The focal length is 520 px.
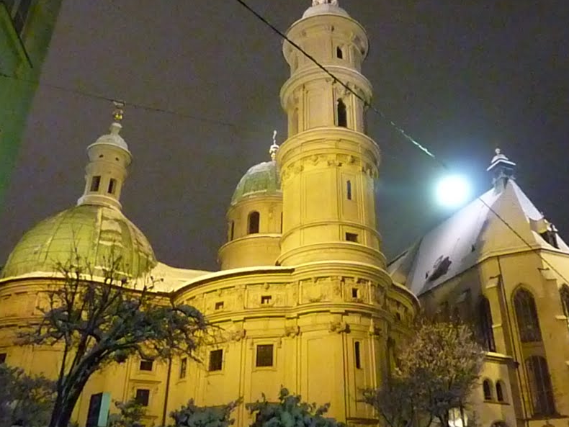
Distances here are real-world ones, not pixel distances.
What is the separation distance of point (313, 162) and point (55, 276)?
16.7m

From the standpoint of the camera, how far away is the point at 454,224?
53.7 meters

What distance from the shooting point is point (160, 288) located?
36.1 meters

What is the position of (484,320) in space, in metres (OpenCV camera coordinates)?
(15.86, 8.45, 40.52)

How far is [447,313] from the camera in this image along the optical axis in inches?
1744

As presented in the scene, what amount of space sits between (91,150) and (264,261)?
803 inches

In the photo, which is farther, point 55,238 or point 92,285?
point 55,238

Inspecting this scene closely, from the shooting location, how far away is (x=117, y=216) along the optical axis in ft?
129

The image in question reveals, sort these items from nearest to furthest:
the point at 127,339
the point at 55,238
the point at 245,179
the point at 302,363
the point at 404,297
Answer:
the point at 127,339
the point at 302,363
the point at 404,297
the point at 55,238
the point at 245,179

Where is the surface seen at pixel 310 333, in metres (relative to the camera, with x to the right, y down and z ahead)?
(1.32, 5.94, 25.68)

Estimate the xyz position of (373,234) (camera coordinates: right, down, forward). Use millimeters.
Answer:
(5043, 1177, 29192)

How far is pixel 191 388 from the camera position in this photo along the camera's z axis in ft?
90.0

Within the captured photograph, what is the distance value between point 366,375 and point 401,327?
483 centimetres

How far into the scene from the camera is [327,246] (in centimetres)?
2735

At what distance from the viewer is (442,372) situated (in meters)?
23.1

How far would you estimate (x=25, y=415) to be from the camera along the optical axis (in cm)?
1867

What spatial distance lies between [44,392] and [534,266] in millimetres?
33552

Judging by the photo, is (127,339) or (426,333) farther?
(426,333)

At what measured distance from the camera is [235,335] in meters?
26.7

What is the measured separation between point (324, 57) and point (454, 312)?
79.2ft

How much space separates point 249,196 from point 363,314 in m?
18.7

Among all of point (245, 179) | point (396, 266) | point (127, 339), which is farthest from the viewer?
point (396, 266)

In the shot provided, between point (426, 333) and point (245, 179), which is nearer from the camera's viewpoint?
point (426, 333)
